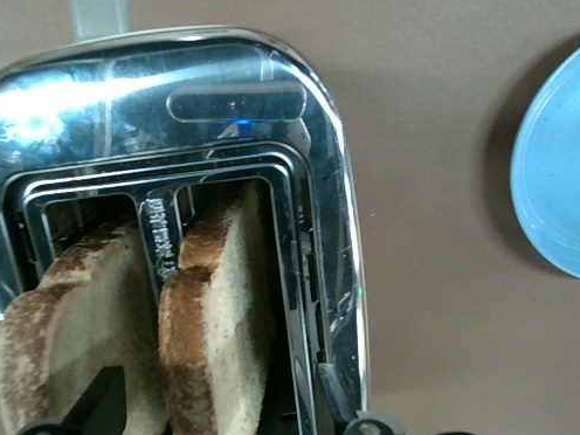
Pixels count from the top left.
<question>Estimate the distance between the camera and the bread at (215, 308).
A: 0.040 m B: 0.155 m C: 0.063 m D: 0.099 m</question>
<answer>B: 0.155 m</answer>
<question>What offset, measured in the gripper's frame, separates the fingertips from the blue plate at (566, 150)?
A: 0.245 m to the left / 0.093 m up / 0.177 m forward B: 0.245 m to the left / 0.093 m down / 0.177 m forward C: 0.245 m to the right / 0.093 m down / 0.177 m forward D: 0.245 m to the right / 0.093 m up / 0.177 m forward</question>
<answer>D: 0.245 m to the right / 0.093 m up / 0.177 m forward</answer>
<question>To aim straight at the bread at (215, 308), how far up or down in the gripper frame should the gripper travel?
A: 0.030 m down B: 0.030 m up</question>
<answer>B: 0.030 m up</answer>
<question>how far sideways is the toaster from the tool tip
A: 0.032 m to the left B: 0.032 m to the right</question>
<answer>A: 0.032 m to the left</answer>
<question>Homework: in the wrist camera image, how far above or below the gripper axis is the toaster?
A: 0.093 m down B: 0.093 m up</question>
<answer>B: 0.093 m up</answer>
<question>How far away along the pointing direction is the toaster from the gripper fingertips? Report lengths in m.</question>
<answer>0.006 m</answer>
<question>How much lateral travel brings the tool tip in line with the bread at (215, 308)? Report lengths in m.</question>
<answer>0.001 m to the left</answer>
